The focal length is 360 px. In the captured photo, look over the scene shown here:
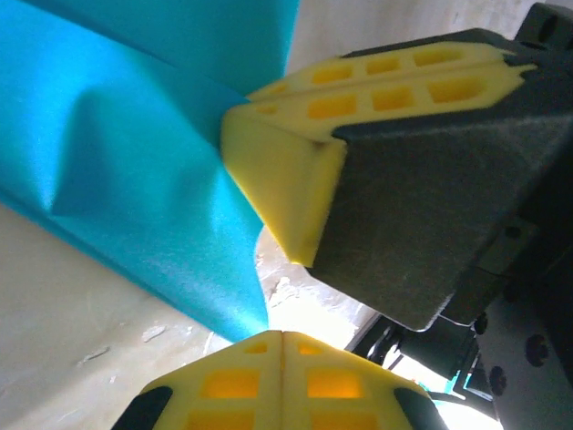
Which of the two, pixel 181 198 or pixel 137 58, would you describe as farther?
pixel 181 198

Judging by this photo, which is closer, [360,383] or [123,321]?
[360,383]

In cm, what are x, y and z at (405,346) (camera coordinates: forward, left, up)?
(35.4, -11.8, -13.0)

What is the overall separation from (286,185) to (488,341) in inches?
2.60

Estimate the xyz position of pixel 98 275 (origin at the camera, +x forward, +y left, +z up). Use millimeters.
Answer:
(79, 42, -14)

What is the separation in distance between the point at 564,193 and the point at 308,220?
0.050m

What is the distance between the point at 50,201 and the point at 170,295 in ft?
0.141

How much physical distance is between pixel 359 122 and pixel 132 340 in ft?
0.259

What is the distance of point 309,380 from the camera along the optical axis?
0.230 ft

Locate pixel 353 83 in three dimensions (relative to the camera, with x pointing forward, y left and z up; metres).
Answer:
(0.081, -0.015, 0.030)

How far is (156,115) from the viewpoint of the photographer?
7.5 centimetres

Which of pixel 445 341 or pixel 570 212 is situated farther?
pixel 445 341

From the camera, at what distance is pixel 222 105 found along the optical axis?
8.8cm

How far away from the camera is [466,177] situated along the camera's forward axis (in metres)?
0.061

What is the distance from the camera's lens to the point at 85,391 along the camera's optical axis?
0.087m

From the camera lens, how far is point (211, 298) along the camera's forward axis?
0.112m

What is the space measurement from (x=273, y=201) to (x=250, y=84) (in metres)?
0.034

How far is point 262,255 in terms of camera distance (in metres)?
0.129

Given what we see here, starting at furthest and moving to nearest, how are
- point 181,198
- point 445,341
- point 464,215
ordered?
point 445,341 > point 181,198 > point 464,215

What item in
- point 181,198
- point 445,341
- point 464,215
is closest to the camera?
point 464,215

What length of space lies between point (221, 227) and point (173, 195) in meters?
0.021

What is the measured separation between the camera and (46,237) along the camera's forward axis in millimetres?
67

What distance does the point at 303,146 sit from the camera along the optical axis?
6.6 cm
